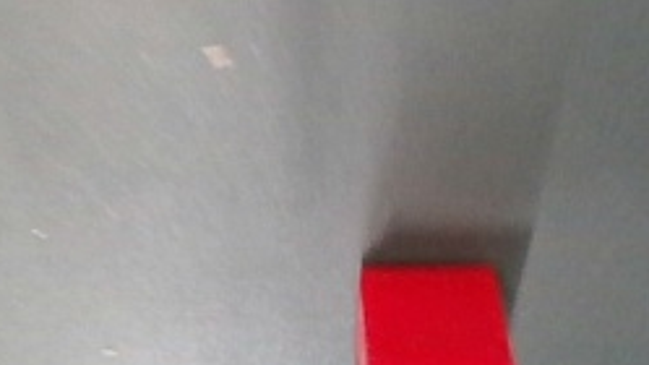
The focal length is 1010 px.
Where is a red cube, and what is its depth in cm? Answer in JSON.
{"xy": [436, 358], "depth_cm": 23.5}
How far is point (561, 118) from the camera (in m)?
0.224
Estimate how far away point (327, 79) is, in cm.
22.1
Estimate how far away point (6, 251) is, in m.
0.265
